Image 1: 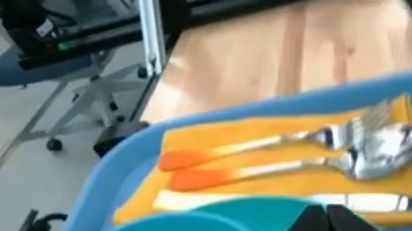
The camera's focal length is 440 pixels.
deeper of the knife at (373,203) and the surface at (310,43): The surface at (310,43)
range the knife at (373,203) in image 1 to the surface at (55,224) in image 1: 26.1 cm
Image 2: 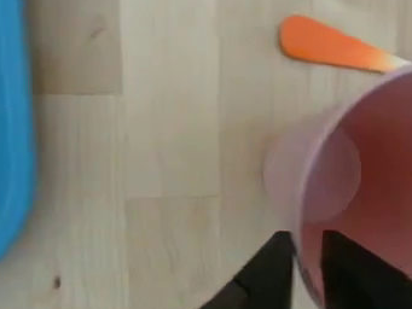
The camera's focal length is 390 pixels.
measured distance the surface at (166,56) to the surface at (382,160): 11.2 cm
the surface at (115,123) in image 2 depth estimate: 19.6 cm
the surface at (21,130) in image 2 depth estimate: 17.7 cm
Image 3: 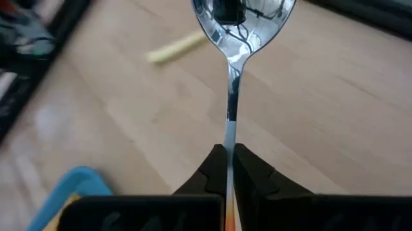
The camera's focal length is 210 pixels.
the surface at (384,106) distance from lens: 20.6 cm
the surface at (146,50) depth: 35.0 cm
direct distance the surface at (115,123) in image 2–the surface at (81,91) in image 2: 2.1 cm
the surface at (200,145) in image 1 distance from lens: 38.8 cm
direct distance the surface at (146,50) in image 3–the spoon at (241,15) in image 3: 29.6 cm
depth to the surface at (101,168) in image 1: 40.7 cm
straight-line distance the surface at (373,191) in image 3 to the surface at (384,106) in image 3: 8.5 cm
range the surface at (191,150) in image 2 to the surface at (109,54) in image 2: 5.8 cm
